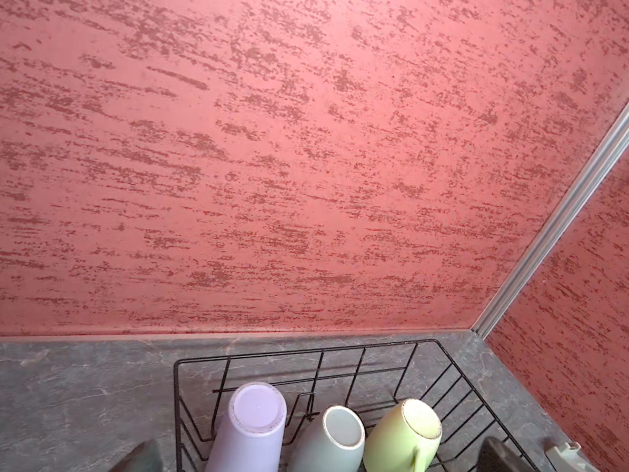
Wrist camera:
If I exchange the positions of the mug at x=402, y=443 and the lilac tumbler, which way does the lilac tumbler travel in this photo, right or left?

right

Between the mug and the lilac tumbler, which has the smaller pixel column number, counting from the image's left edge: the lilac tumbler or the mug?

the lilac tumbler

